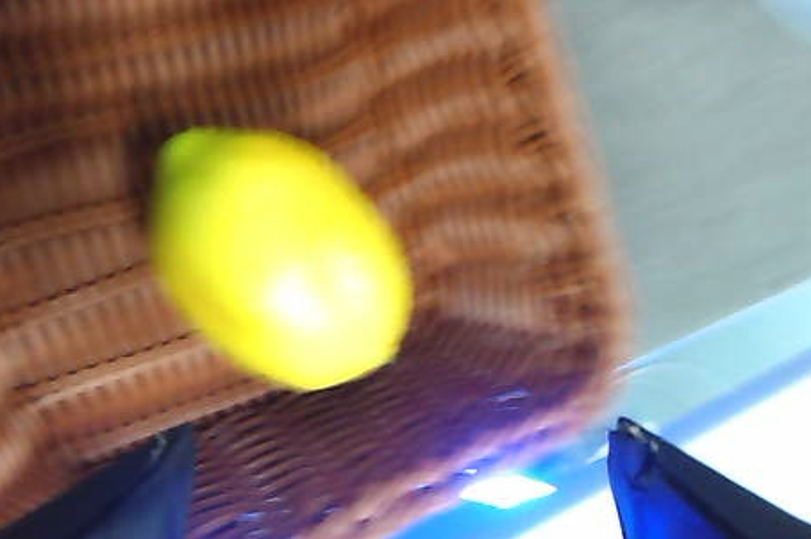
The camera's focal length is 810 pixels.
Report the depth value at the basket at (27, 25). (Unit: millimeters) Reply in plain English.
Looking through the camera, the basket at (27, 25) is about 222 mm away.
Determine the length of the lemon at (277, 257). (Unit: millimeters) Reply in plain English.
In real life, the lemon at (277, 257) is about 83 mm long.
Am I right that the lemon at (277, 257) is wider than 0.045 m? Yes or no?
Yes.
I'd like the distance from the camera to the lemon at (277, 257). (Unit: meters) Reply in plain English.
The camera sees the lemon at (277, 257) at a depth of 0.205 m.
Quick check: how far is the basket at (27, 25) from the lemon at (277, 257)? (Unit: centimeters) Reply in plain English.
Between the basket at (27, 25) and the lemon at (277, 257), the distance is 9.6 cm.
